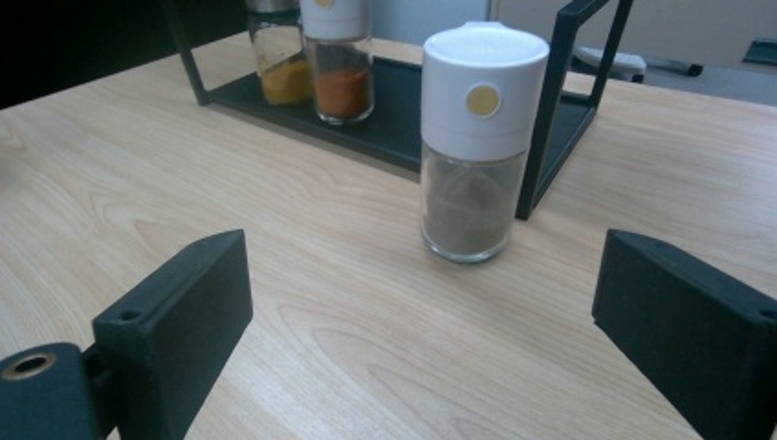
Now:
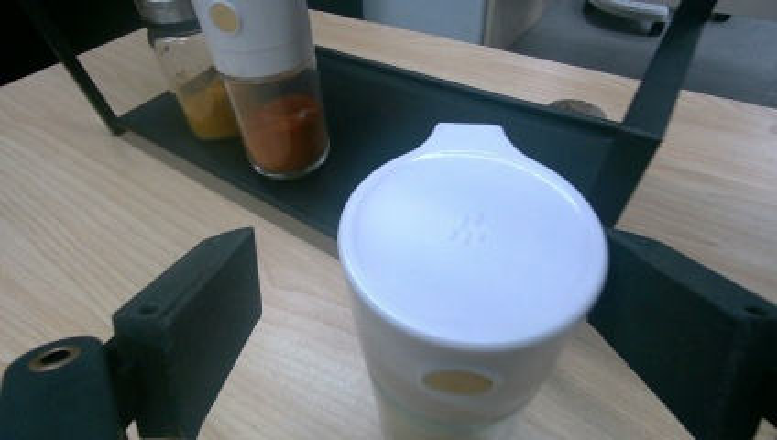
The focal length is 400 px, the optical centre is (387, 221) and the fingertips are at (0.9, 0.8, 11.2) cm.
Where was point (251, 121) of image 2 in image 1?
[324, 76]
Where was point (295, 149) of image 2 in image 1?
[352, 100]
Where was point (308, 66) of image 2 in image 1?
[369, 38]
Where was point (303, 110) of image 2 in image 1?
[360, 72]
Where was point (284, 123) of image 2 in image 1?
[347, 79]
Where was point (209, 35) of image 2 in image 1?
[307, 9]
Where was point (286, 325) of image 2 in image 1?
[350, 203]
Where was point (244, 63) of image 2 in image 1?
[330, 28]
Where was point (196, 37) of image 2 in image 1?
[283, 27]
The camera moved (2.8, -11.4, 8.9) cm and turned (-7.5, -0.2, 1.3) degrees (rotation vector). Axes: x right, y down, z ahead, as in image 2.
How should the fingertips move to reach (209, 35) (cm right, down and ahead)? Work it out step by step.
Same point in image 1: (307, 9)
Lens distortion: small
Without the rotation = (307, 9) rotated by (7.5, 0.2, -1.3) degrees = (296, -61)
Disparity in y = -61 − 35 = -96 px
Pixels from centre = -61 − 221 = -282 px
Depth = (focal length × move down − pixels from centre × move ahead) ÷ disparity = (400 × (-11.4) − (-282) × 8.9) ÷ (-96) = (-4560 − (-2509.8)) ÷ (-96) = -2050.2 ÷ (-96) = 21.4 cm
Right of the camera ≈ -9.6 cm
Down from the camera ≈ -10.1 cm
Offset = (right, down, depth) − fingertips = (-9.6, -10.1, 21.4) − (0.9, 0.8, 11.2) = (-10.5, -10.9, 10.2) cm
Between the fingers? no
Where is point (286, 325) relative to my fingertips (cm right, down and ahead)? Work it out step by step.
Same point in image 1: (350, 203)
Lens distortion: small
Without the rotation = (350, 203) rotated by (7.5, 0.2, -1.3) degrees = (350, 151)
Disparity in y = 151 − 325 = -174 px
Pixels from centre = 151 − 221 = -70 px
Depth = (focal length × move down − pixels from centre × move ahead) ÷ disparity = (400 × (-11.4) − (-70) × 8.9) ÷ (-174) = (-4560 − (-623)) ÷ (-174) = -3937 ÷ (-174) = 22.6 cm
Right of the camera = (x − centre x) × depth ÷ focal length = (286 − 387) × 22.6 ÷ 400 = -5.7 cm
Down from the camera = (y − centre y) × depth ÷ focal length = (325 − 221) × 22.6 ÷ 400 = 5.9 cm
Offset = (right, down, depth) − fingertips = (-5.7, 5.9, 22.6) − (0.9, 0.8, 11.2) = (-6.6, 5.1, 11.4) cm
Between the fingers? no
